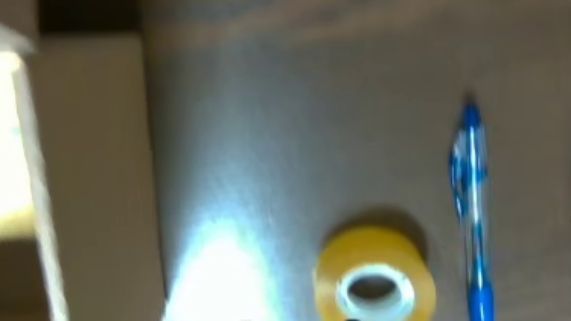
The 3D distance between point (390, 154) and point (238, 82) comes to 75 millimetres.
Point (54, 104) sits 134 millimetres from the camera.
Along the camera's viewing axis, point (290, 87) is 216 millimetres out.
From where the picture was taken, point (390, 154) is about 225 millimetres away.
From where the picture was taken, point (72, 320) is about 141 millimetres away.
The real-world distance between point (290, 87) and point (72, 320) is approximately 125 millimetres.
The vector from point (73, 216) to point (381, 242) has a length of 136 millimetres.
